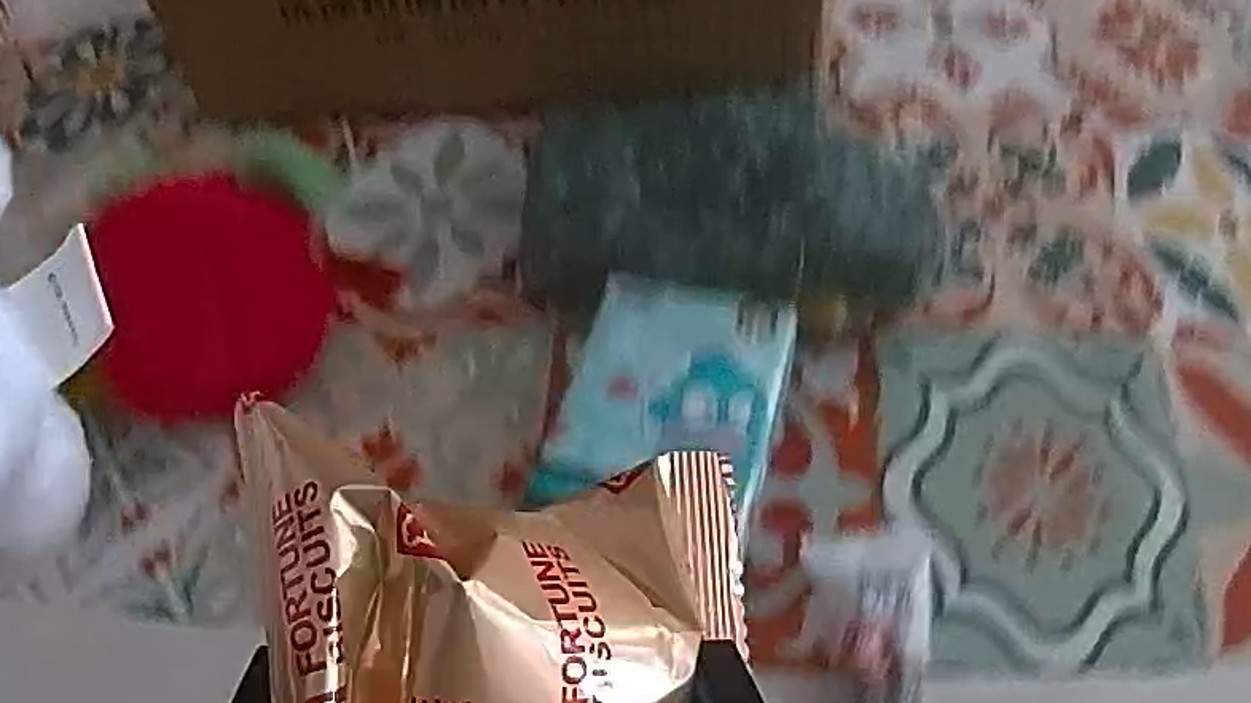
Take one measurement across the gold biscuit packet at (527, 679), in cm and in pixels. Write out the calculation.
Physical size ≈ 4.6 cm
Edges: (274, 698), (693, 667)
Apparent size = √((693 − 274)² + (698 − 667)²) = 420 px
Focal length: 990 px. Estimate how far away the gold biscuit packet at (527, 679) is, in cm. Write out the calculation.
Depth = focal length × physical size ÷ apparent size = 990 × 4.6 ÷ 420 = 10.8 cm
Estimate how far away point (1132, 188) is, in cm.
27.5
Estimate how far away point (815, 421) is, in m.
0.258
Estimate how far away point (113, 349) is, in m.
0.256
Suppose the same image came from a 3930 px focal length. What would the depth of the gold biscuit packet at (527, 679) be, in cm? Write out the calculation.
Depth = focal length × physical size ÷ apparent size = 3930 × 4.6 ÷ 420 = 43.0 cm
